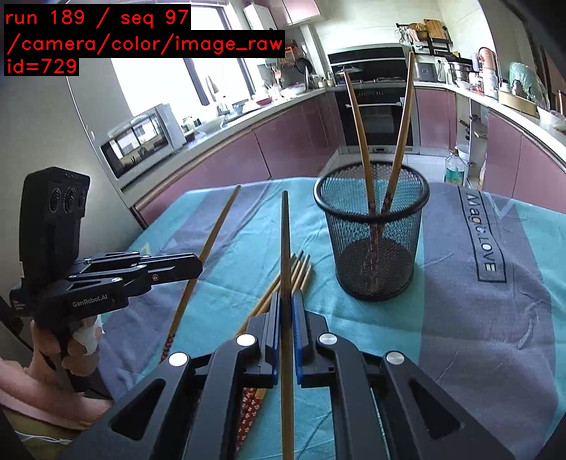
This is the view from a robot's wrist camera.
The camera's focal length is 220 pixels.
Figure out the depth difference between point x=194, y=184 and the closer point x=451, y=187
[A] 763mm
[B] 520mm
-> B
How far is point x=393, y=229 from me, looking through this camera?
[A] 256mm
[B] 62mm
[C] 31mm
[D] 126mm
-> D
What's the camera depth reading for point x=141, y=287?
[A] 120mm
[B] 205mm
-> A
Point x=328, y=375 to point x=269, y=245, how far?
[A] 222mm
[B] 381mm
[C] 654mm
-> A
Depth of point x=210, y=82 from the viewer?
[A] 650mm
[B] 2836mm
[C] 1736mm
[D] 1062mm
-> D
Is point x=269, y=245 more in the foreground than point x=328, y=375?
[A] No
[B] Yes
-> A
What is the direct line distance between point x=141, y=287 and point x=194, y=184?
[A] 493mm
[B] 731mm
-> B
